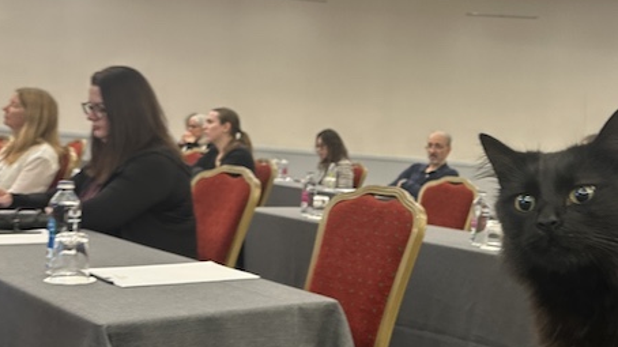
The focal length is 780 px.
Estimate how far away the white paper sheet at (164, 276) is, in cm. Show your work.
Opposite edges: (89, 269), (258, 278)
Physical span ≈ 37.1 cm
Apparent span = sqrt((258 - 89)^2 + (278 - 269)^2) = 169 px
Distance = focal length * physical span / apparent span = 780 * 37.1 / 169 = 171.2 cm
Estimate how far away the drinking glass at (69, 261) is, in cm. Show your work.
Opposite edges: (68, 231), (68, 285)
Physical span ≈ 11.1 cm
Apparent span = 285 - 231 = 54 px
Distance = focal length * physical span / apparent span = 780 * 11.1 / 54 = 160.3 cm
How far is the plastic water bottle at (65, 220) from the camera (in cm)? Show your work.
Opposite edges: (72, 180), (47, 272)
Physical span ≈ 21.9 cm
Apparent span = sqrt((72 - 47)^2 + (272 - 180)^2) = 95 px
Distance = focal length * physical span / apparent span = 780 * 21.9 / 95 = 179.8 cm
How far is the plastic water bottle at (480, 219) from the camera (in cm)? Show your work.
Opposite edges: (484, 194), (476, 245)
Physical span ≈ 18.9 cm
Apparent span = sqrt((484 - 476)^2 + (245 - 194)^2) = 52 px
Distance = focal length * physical span / apparent span = 780 * 18.9 / 52 = 283.5 cm
